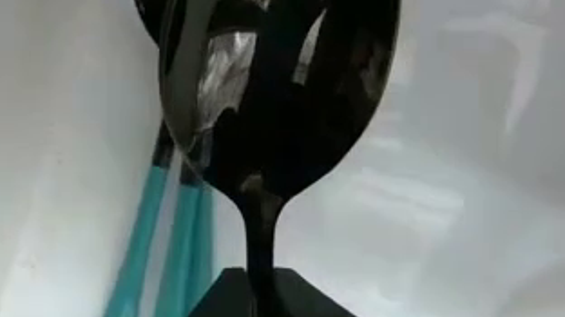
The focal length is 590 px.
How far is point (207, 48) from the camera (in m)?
0.098
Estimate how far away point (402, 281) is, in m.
0.152
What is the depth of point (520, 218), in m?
0.143
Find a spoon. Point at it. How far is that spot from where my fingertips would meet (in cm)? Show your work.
Where the fingertips would meet: at (271, 298), depth ≈ 10.9 cm
Spoon: at (292, 38), depth ≈ 9.6 cm
Forward = object depth - fingertip depth = 9.6 - 10.9 = -1.3 cm
Right of the fingertips ≈ 0.2 cm
Down from the fingertips ≈ -4.4 cm
Straight-line distance = sqrt(forward^2 + right^2 + down^2) = sqrt((-1.3)^2 + 0.2^2 + (-4.4)^2) = 4.6 cm
